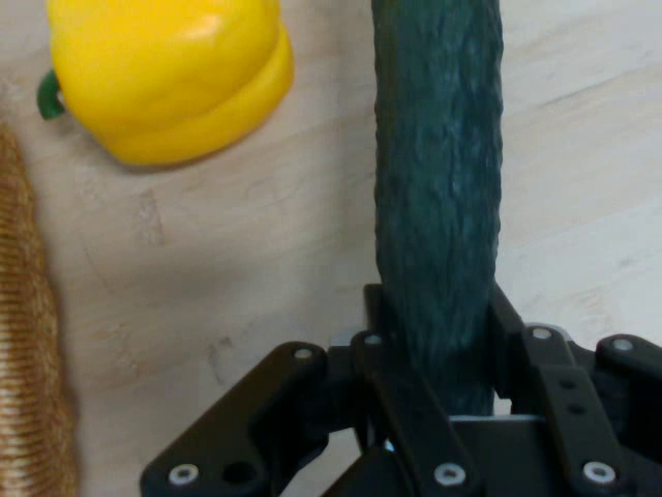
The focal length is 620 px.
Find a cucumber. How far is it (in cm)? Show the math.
Position in the image: (438, 47)
Endpoints: (377, 207), (499, 207)
Apparent size = 499 - 377 = 122 px
True size ~ 3.3 cm
Distance = focal length * true size / apparent size = 620 * 3.3 / 122 = 16.8 cm
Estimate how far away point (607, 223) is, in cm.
24.9
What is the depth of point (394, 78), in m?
0.166
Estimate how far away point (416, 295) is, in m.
0.167
